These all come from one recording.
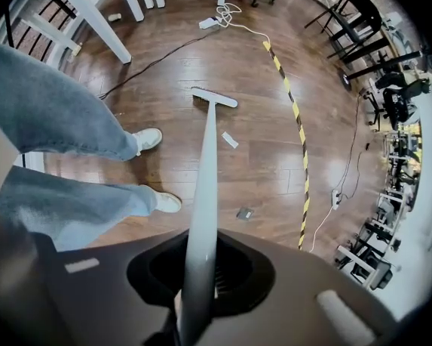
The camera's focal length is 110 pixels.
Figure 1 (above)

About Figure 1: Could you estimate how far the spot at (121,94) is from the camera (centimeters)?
45.8 cm

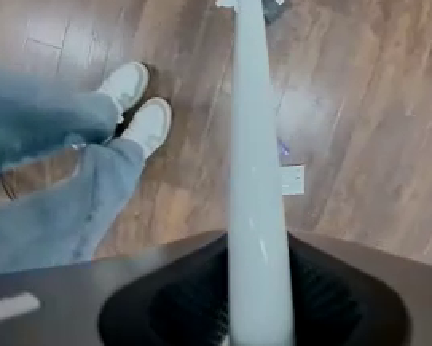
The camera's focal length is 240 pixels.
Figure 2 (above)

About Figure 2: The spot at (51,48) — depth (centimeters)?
62.8 cm

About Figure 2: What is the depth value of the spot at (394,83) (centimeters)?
53.1 cm

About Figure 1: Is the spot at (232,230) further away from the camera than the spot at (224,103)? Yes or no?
yes

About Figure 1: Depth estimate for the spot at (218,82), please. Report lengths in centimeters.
53.5 cm

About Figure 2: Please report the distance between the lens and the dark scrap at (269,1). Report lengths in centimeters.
48.9 cm

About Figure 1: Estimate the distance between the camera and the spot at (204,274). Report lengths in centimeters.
6.8 cm

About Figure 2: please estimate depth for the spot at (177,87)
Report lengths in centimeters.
62.3 cm

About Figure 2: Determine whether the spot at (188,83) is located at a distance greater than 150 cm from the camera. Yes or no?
no

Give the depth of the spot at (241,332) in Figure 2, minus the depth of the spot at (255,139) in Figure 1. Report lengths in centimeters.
-52.9 cm

